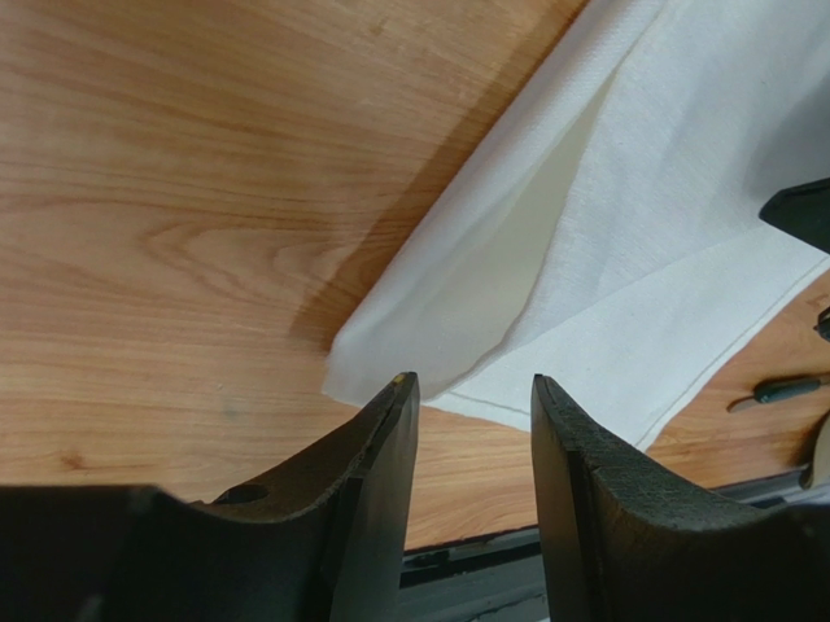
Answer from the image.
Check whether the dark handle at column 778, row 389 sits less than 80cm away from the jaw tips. Yes.
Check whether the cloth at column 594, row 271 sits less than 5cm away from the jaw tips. No.
